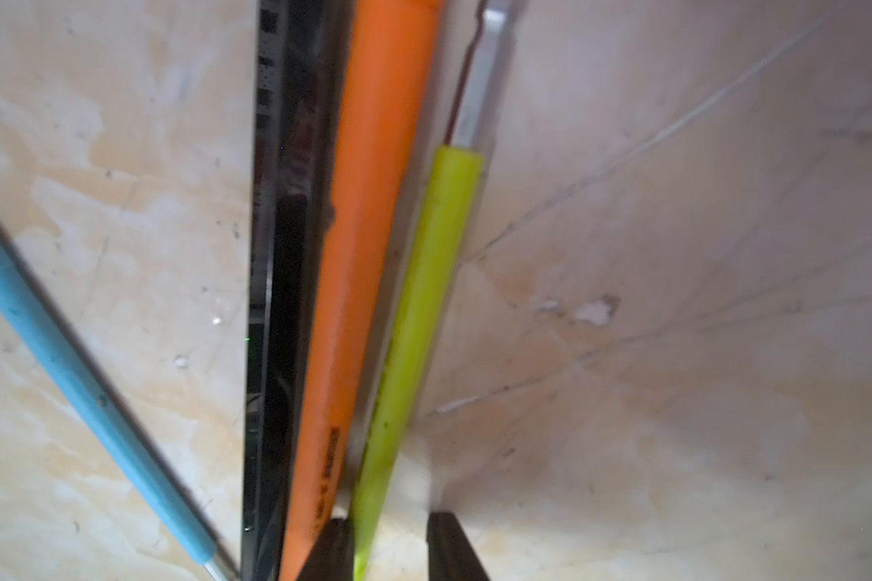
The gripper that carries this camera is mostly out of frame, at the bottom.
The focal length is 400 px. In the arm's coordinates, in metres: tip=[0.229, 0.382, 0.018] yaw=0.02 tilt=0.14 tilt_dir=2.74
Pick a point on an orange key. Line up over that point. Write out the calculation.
Orange key: at (366, 218)
Going straight down, the gripper lands at: (387, 520)
Error right in the image ≈ -0.002 m
Error up in the image ≈ 0.073 m
Image right, in the arm's axes = (cos(yaw), sin(yaw)) = (cos(0.02), sin(0.02)) = (1.000, 0.020)
Image up, in the arm's axes = (-sin(yaw), cos(yaw)) = (-0.020, 1.000)
Move = error right × image right + error up × image up = -0.002 × (1.000, 0.020) + 0.073 × (-0.020, 1.000) = (-0.003, 0.073) m
New position = tip + move = (0.229, 0.382) + (-0.003, 0.073) = (0.226, 0.455) m
Length of the move = √((-0.003)² + 0.073²) = 0.073 m
Already lined up (within 0.02 m)? 0.073 ≥ 0.02, so no
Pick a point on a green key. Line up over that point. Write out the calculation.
Green key: at (418, 317)
Going straight down, the gripper lands at: (387, 520)
Error right in the image ≈ 0.006 m
Error up in the image ≈ 0.057 m
Image right, in the arm's axes = (cos(yaw), sin(yaw)) = (cos(0.02), sin(0.02)) = (1.000, 0.020)
Image up, in the arm's axes = (-sin(yaw), cos(yaw)) = (-0.020, 1.000)
Move = error right × image right + error up × image up = 0.006 × (1.000, 0.020) + 0.057 × (-0.020, 1.000) = (0.005, 0.057) m
New position = tip + move = (0.229, 0.382) + (0.005, 0.057) = (0.234, 0.439) m
Length of the move = √(0.005² + 0.057²) = 0.057 m
Already lined up (within 0.02 m)? 0.057 ≥ 0.02, so no
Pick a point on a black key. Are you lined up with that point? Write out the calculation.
Black key: at (287, 279)
Going straight down, the gripper lands at: (387, 520)
Error right in the image ≈ -0.017 m
Error up in the image ≈ 0.062 m
Image right, in the arm's axes = (cos(yaw), sin(yaw)) = (cos(0.02), sin(0.02)) = (1.000, 0.020)
Image up, in the arm's axes = (-sin(yaw), cos(yaw)) = (-0.020, 1.000)
Move = error right × image right + error up × image up = -0.017 × (1.000, 0.020) + 0.062 × (-0.020, 1.000) = (-0.018, 0.062) m
New position = tip + move = (0.229, 0.382) + (-0.018, 0.062) = (0.211, 0.444) m
Length of the move = √((-0.018)² + 0.062²) = 0.065 m
Lined up (within 0.02 m)? 0.065 ≥ 0.02, so no
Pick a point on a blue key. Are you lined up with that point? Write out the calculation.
Blue key: at (18, 303)
Going straight down, the gripper lands at: (387, 520)
Error right in the image ≈ -0.079 m
Error up in the image ≈ 0.054 m
Image right, in the arm's axes = (cos(yaw), sin(yaw)) = (cos(0.02), sin(0.02)) = (1.000, 0.020)
Image up, in the arm's axes = (-sin(yaw), cos(yaw)) = (-0.020, 1.000)
Move = error right × image right + error up × image up = -0.079 × (1.000, 0.020) + 0.054 × (-0.020, 1.000) = (-0.080, 0.052) m
New position = tip + move = (0.229, 0.382) + (-0.080, 0.052) = (0.149, 0.434) m
Length of the move = √((-0.080)² + 0.052²) = 0.095 m
Lined up (within 0.02 m)? 0.095 ≥ 0.02, so no
